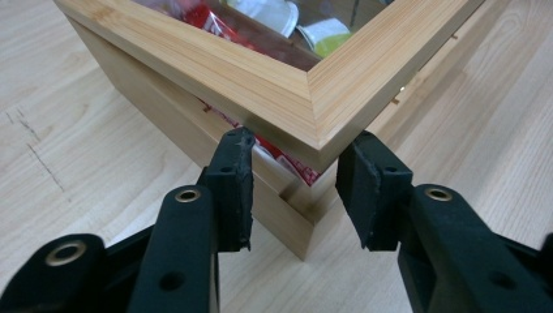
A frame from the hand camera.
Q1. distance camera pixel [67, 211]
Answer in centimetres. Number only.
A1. 20

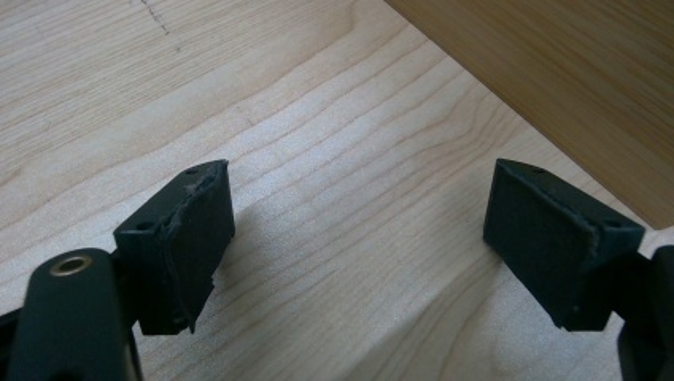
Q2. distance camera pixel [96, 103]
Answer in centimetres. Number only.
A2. 12

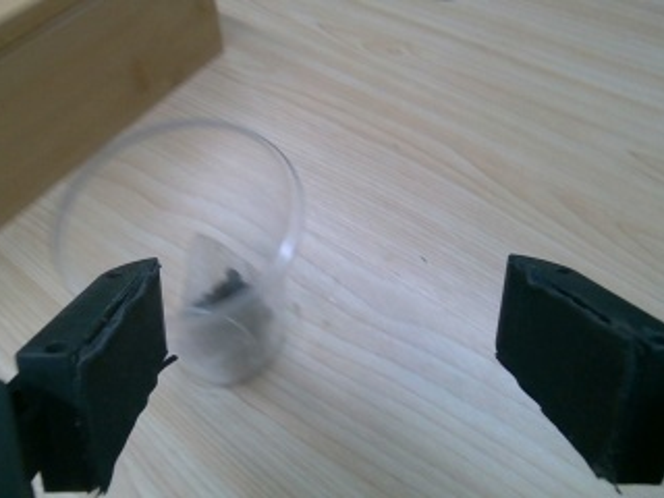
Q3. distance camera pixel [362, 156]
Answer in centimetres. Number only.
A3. 26

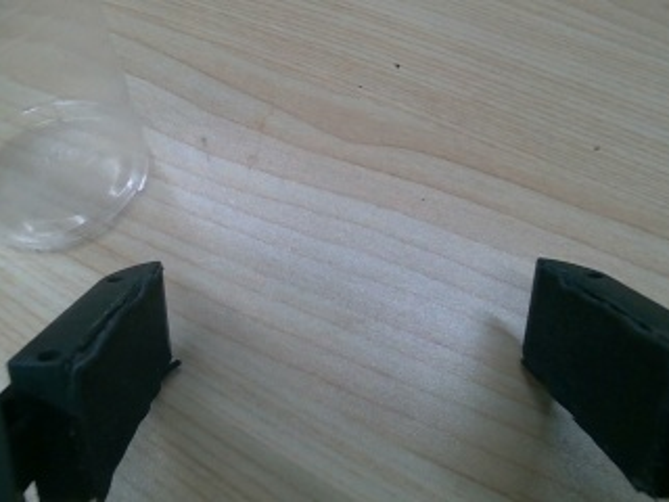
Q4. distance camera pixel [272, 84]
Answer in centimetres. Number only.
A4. 14

